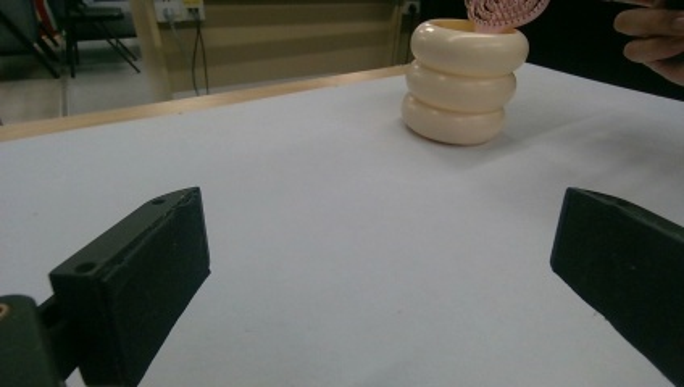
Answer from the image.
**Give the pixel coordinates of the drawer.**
No drawer visible.

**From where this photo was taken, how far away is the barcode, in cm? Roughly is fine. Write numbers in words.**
Can't see any barcode.

